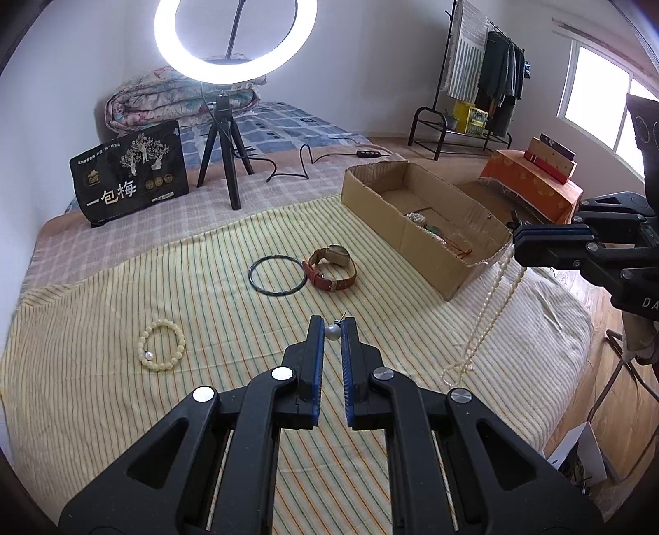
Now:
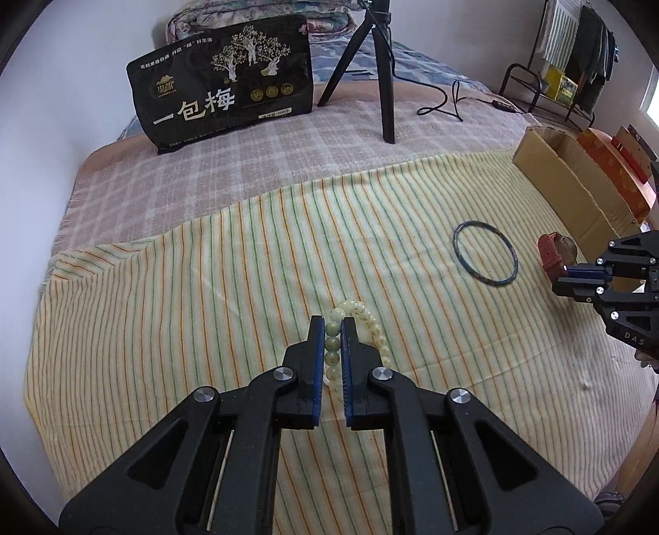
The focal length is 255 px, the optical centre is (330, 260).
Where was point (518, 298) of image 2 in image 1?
[298, 303]
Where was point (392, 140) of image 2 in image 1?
[238, 207]
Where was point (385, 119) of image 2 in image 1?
[232, 192]
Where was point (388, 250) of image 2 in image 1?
[202, 280]
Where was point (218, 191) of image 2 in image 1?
[121, 253]
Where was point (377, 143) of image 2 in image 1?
[221, 212]
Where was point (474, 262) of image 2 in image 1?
[262, 282]
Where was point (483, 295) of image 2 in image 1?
[262, 303]
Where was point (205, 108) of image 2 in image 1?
[118, 195]
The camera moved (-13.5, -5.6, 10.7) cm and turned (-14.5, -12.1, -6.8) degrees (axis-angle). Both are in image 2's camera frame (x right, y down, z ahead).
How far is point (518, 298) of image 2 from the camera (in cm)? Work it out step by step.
In image 1: (298, 303)
Lens distortion: too large to triangulate
Depth by eye ≈ 16.8 cm
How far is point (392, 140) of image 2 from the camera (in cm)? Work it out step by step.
In image 1: (238, 207)
Lens distortion: too large to triangulate
Depth by eye ≈ 27.9 cm
